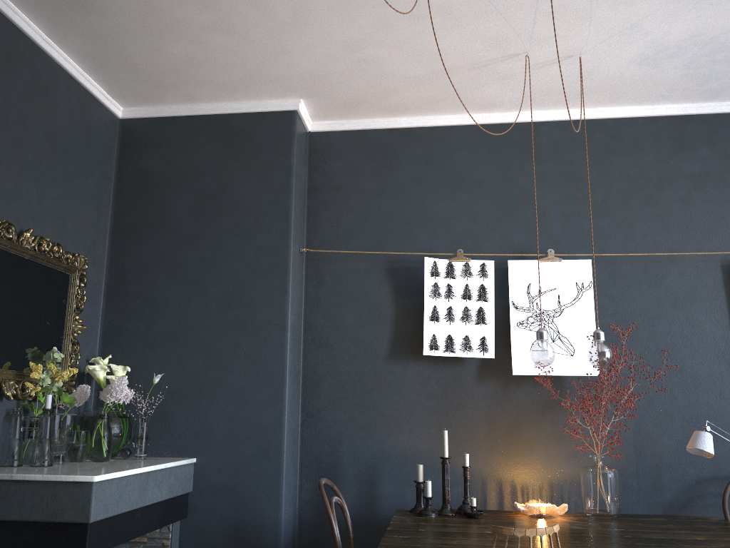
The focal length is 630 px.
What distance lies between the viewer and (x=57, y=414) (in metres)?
2.88

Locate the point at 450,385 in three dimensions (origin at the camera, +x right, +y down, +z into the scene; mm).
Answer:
(485, 573, 3572)

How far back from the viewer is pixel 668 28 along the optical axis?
117 inches

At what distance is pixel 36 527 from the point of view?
95.3 inches

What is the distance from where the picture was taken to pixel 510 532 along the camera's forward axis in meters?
2.08

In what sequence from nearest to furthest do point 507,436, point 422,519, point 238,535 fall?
point 422,519 < point 238,535 < point 507,436

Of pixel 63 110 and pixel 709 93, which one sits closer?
pixel 63 110

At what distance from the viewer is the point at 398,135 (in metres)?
3.91

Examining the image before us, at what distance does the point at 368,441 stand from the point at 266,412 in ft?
2.02

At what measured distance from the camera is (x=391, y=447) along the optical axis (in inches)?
140

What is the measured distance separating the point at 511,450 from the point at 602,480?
53 cm

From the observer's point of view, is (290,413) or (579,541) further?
(290,413)

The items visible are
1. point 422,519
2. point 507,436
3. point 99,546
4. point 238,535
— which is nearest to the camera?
point 99,546

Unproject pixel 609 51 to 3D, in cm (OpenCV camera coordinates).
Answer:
(123, -116, 317)

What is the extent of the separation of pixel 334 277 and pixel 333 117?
994 mm

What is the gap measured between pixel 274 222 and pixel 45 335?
130 cm

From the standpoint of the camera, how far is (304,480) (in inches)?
140

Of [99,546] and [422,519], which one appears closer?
[99,546]

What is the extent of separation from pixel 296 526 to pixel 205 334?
3.88 feet

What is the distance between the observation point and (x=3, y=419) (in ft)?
9.15

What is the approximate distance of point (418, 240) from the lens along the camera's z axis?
3.76 metres

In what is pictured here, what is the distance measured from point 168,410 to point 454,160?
7.20 ft

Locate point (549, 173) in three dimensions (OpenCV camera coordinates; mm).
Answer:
(1093, -658, 3748)
